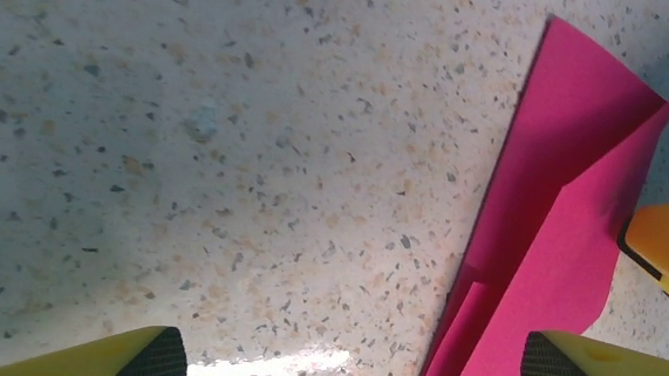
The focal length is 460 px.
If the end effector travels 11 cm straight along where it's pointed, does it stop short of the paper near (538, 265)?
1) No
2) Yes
1
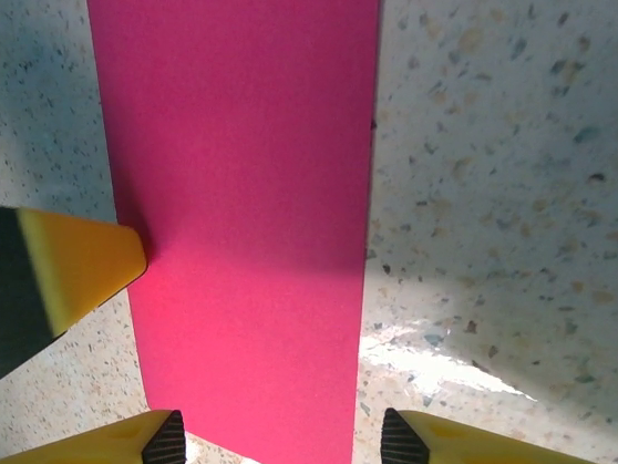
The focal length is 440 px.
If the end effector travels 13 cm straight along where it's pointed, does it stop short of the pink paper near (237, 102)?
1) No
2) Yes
1
